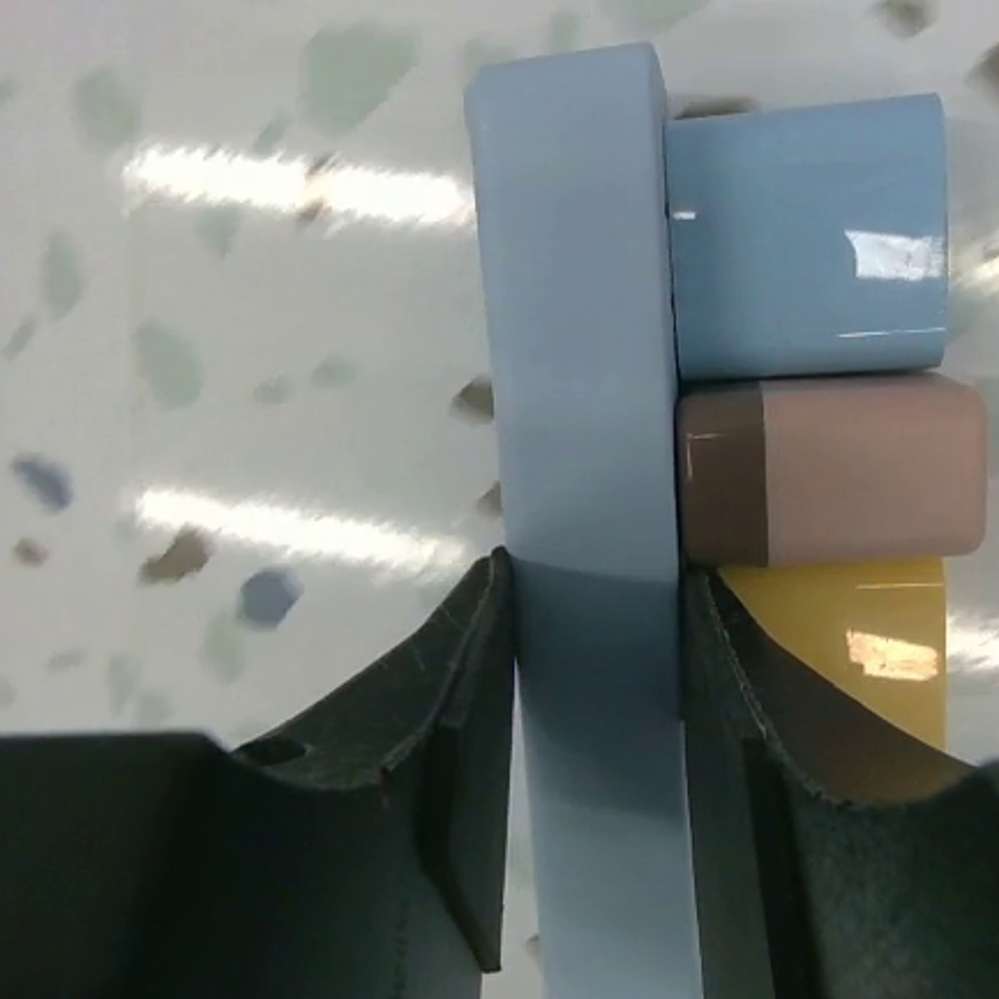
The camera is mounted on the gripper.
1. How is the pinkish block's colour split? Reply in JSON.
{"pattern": "two-tone", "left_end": "dark brown", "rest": "pinkish-brown"}
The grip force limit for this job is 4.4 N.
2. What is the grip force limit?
The grip force limit is 4.4 N.
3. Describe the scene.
A dark two-fingered gripper is closed around a long, pale blue-grey bar. Three blocks, coloured blue, pinkish-brown and yellow, sit in a row along the bar's right side. Bright light reflects off the shiny surface below.
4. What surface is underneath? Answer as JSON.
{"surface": "glossy, terrazzo-like", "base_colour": "off-white", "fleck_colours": ["green", "brown", "blue-grey"]}
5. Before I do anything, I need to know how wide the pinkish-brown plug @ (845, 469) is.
2.7 centimeters
